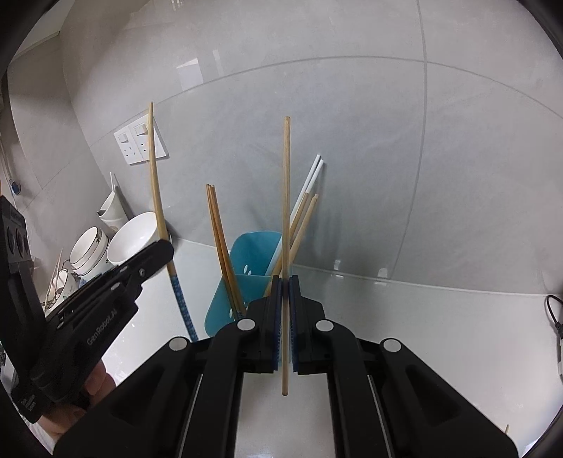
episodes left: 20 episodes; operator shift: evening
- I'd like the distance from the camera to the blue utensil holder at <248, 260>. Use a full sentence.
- Relative to the camera, the blue utensil holder at <248, 260> sits at a depth of 31.8 cm.
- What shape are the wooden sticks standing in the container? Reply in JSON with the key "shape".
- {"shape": "long and thin"}
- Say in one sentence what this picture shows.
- A black gripper is in front of a white counter where a blue container holds chopsticks and other sticks, with white dishes off to the left.
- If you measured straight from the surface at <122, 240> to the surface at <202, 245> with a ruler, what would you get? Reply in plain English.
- Straight-line distance, the surface at <122, 240> to the surface at <202, 245>: 25.5 cm.
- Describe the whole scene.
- A wide-angle view shows a white counter against a grey tiled wall with a white switch plate on it. A blue container with several long thin sticks in it stands on the counter, and white bowls and cups are grouped at the left. Black gripper parts fill much of the bottom of the view, and part of a hand shows at the lower left.
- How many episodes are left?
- 20 episodes
